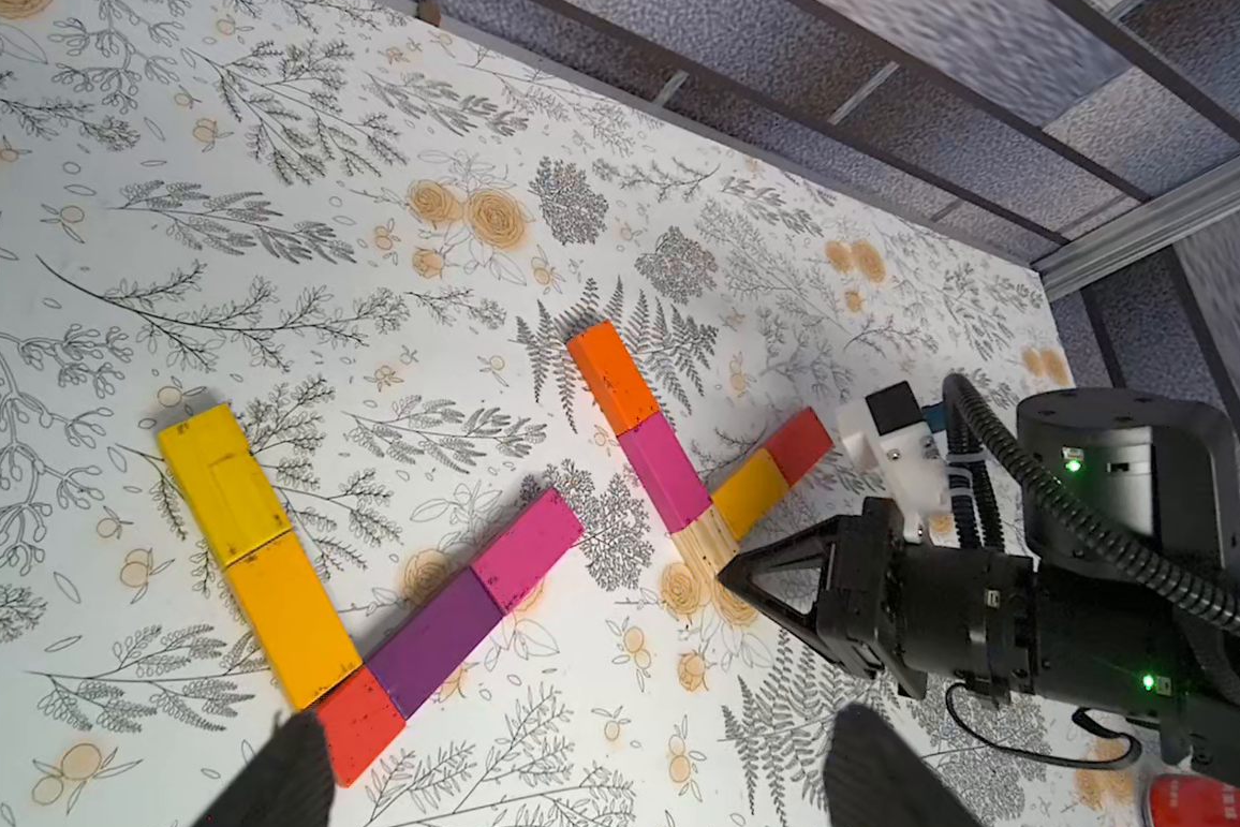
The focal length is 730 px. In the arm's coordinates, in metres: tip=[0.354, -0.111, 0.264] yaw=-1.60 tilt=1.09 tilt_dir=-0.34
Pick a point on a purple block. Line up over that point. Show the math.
Purple block: pixel (434, 638)
Spot straight below the gripper: (253, 774)
Offset right in the picture ≈ 0.064 m
Offset up in the picture ≈ 0.049 m
Picture right, in the arm's axes = (cos(yaw), sin(yaw)) = (cos(-1.60), sin(-1.60)) = (-0.029, -1.000)
Picture up, in the arm's axes = (-sin(yaw), cos(yaw)) = (1.000, -0.029)
Move = offset right × picture right + offset up × picture up = 0.064 × (-0.029, -1.000) + 0.049 × (1.000, -0.029) = (0.047, -0.065) m
Goal = tip + move = (0.354, -0.111) + (0.047, -0.065) = (0.401, -0.176) m
Distance to move = √(0.047² + (-0.065)²) = 0.080 m
Lined up before moving (within 0.02 m)? 0.080 ≥ 0.02, so no
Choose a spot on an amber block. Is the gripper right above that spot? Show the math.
Amber block: pixel (290, 621)
Spot straight below the gripper: (253, 774)
Offset right in the picture ≈ 0.002 m
Offset up in the picture ≈ 0.050 m
Picture right, in the arm's axes = (cos(yaw), sin(yaw)) = (cos(-1.60), sin(-1.60)) = (-0.029, -1.000)
Picture up, in the arm's axes = (-sin(yaw), cos(yaw)) = (1.000, -0.029)
Move = offset right × picture right + offset up × picture up = 0.002 × (-0.029, -1.000) + 0.050 × (1.000, -0.029) = (0.050, -0.003) m
Goal = tip + move = (0.354, -0.111) + (0.050, -0.003) = (0.404, -0.114) m
Distance to move = √(0.050² + (-0.003)²) = 0.050 m
Lined up (within 0.02 m)? 0.050 ≥ 0.02, so no
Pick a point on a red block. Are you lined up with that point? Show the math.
Red block: pixel (362, 723)
Spot straight below the gripper: (253, 774)
Offset right in the picture ≈ 0.036 m
Offset up in the picture ≈ 0.016 m
Picture right, in the arm's axes = (cos(yaw), sin(yaw)) = (cos(-1.60), sin(-1.60)) = (-0.029, -1.000)
Picture up, in the arm's axes = (-sin(yaw), cos(yaw)) = (1.000, -0.029)
Move = offset right × picture right + offset up × picture up = 0.036 × (-0.029, -1.000) + 0.016 × (1.000, -0.029) = (0.015, -0.036) m
Goal = tip + move = (0.354, -0.111) + (0.015, -0.036) = (0.369, -0.147) m
Distance to move = √(0.015² + (-0.036)²) = 0.039 m
Lined up (within 0.02 m)? 0.039 ≥ 0.02, so no
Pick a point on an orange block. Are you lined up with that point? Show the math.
Orange block: pixel (614, 377)
Spot straight below the gripper: (253, 774)
Offset right in the picture ≈ 0.159 m
Offset up in the picture ≈ 0.190 m
Picture right, in the arm's axes = (cos(yaw), sin(yaw)) = (cos(-1.60), sin(-1.60)) = (-0.029, -1.000)
Picture up, in the arm's axes = (-sin(yaw), cos(yaw)) = (1.000, -0.029)
Move = offset right × picture right + offset up × picture up = 0.159 × (-0.029, -1.000) + 0.190 × (1.000, -0.029) = (0.185, -0.165) m
Goal = tip + move = (0.354, -0.111) + (0.185, -0.165) = (0.539, -0.276) m
Distance to move = √(0.185² + (-0.165)²) = 0.248 m
Lined up (within 0.02 m)? 0.248 ≥ 0.02, so no
